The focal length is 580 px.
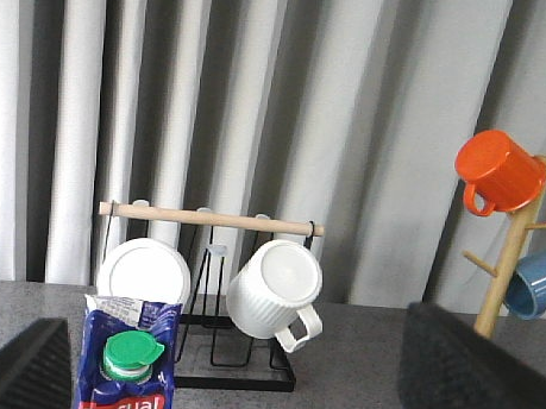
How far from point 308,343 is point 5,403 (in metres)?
0.708

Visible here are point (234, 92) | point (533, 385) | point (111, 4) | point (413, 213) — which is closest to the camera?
point (533, 385)

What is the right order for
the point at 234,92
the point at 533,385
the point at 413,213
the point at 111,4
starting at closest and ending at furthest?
the point at 533,385
the point at 111,4
the point at 234,92
the point at 413,213

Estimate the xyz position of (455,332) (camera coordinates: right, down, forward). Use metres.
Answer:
(0.030, 0.021, 0.097)

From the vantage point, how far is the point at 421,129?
820mm

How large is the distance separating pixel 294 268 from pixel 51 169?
14.32 inches

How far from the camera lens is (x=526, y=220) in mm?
716

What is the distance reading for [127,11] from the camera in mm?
661

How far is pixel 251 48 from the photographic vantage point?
0.727m

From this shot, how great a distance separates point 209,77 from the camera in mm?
756

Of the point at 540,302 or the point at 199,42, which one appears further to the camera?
the point at 540,302

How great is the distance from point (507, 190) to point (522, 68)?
260 mm

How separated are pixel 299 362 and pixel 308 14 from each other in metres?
0.442

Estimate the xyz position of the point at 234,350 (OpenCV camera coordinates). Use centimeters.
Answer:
(-4.6, 17.6, 70.5)

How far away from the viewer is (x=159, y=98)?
741 mm

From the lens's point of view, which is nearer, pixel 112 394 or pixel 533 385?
pixel 533 385

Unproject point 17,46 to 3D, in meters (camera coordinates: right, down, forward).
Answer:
(-0.289, -0.178, 0.653)

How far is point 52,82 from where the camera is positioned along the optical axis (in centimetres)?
71.9

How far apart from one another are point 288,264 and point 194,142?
259 millimetres

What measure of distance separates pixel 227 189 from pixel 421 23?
1.111 ft

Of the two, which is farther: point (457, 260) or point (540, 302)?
point (457, 260)

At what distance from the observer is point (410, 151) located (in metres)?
0.830

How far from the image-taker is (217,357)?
2.251 feet
